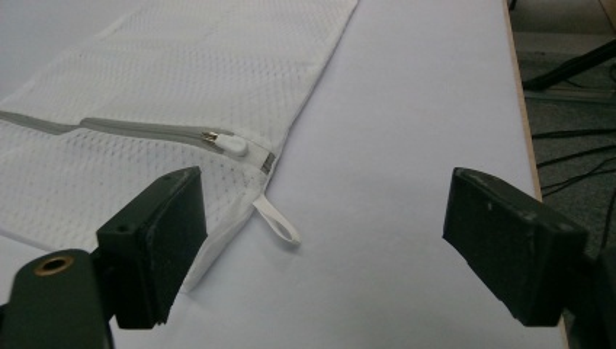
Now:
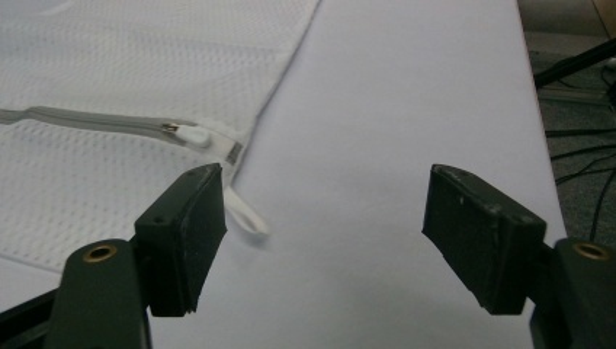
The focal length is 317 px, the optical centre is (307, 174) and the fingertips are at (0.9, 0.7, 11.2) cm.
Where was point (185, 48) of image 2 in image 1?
[223, 61]
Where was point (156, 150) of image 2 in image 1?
[195, 157]
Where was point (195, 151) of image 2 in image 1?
[232, 160]
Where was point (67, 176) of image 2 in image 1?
[114, 179]
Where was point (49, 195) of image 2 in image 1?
[97, 196]
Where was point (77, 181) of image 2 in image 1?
[123, 183]
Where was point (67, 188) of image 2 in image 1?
[113, 189]
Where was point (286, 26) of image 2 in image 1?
[319, 39]
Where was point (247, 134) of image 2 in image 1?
[280, 145]
